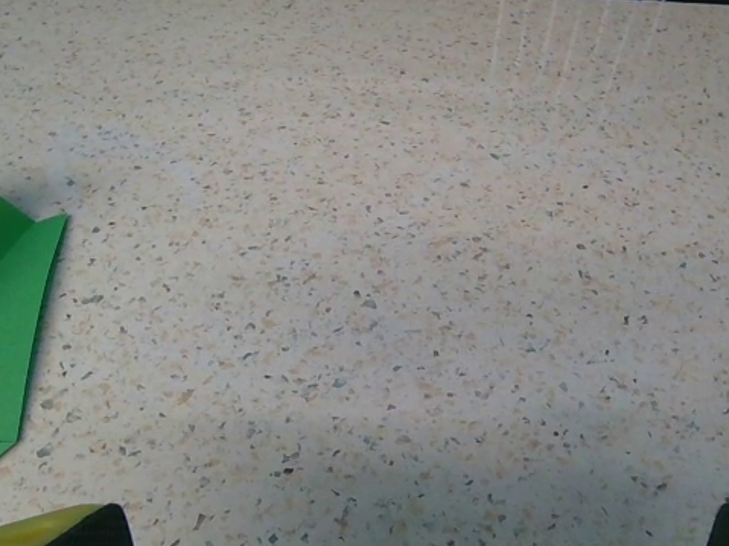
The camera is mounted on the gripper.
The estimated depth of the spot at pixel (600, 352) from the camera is 20.3 centimetres.
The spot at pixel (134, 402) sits 19.5 centimetres from the camera.
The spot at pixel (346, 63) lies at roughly 34.3 centimetres from the camera.
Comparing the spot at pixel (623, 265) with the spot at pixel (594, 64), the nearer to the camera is the spot at pixel (623, 265).
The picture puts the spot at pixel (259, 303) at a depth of 22.2 centimetres.
